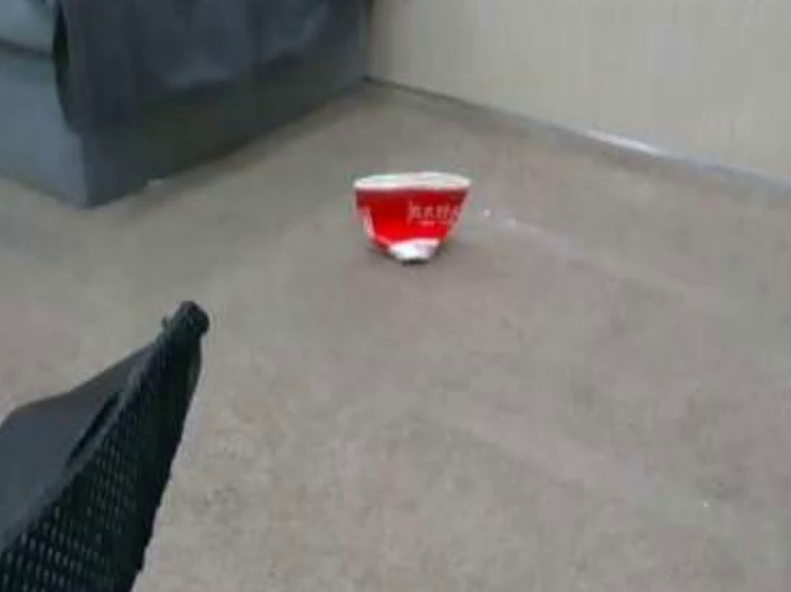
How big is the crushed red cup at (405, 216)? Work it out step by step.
Actual size ≈ 13.6 cm
Edges: (361, 216), (459, 216)
Size in pixels = 459 - 361 = 98 px
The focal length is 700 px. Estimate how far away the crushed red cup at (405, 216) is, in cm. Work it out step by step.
Depth = focal length * actual size / size in pixels = 700 * 13.6 / 98 = 97.1 cm
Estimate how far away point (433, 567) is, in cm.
56.7
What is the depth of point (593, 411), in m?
0.742
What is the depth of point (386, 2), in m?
1.526
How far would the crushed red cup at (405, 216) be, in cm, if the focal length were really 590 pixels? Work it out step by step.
Depth = focal length * actual size / size in pixels = 590 * 13.6 / 98 = 81.9 cm
